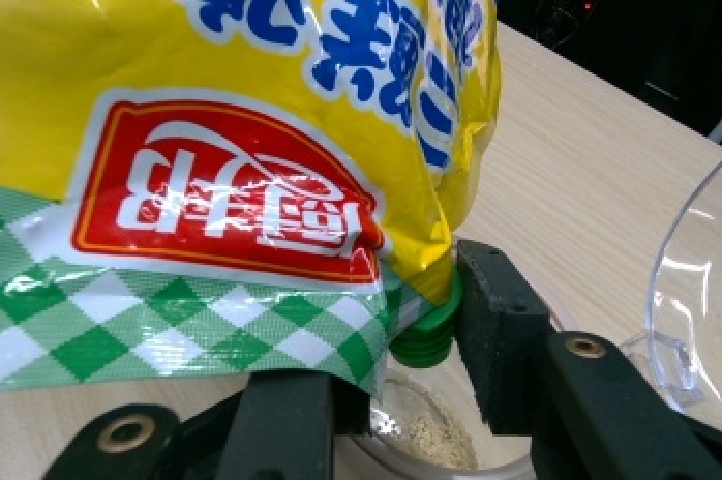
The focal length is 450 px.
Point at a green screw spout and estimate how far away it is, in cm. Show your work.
Position in the image: (425, 334)
Opposite edges: (406, 365), (463, 296)
Size in pixels = √((463 - 406)² + (365 - 296)²) = 89 px
Actual size ≈ 1.9 cm
Depth = focal length · actual size / size in pixels = 450 · 1.9 / 89 = 9.6 cm
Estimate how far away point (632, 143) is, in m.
0.406
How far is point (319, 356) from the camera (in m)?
0.064
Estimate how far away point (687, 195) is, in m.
0.365
